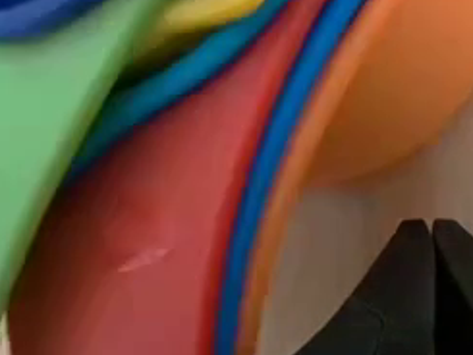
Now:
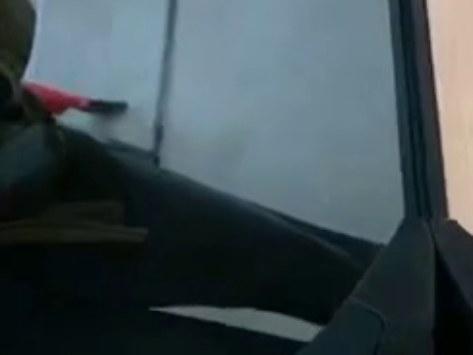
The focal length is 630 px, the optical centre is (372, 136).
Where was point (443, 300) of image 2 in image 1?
on the gripper
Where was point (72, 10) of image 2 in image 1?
out of view
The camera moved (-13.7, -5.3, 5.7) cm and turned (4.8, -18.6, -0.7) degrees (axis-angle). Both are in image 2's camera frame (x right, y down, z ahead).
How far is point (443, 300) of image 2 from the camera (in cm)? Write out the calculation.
In image 1: it moves with the camera, so can't triangulate
Depth by eye: about 8.4 cm
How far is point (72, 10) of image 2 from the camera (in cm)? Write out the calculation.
In image 1: out of view, so can't triangulate
Depth by eye: about 320.4 cm
